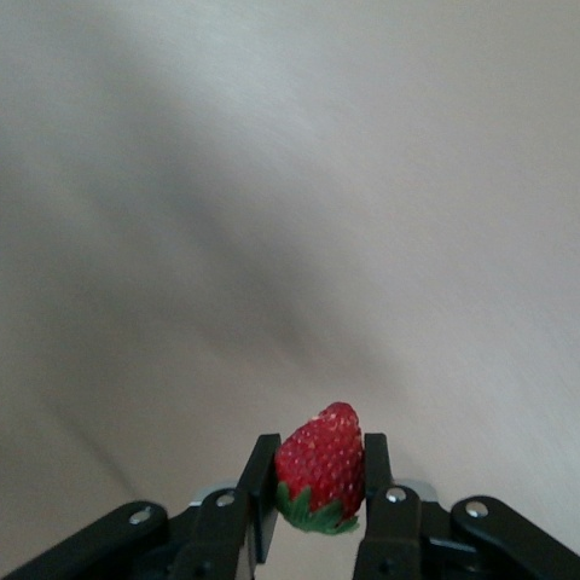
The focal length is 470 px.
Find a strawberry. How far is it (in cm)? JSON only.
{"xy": [319, 462], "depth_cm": 13.6}
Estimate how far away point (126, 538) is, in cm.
10.2
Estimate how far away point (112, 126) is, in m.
0.241
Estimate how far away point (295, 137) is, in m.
0.235
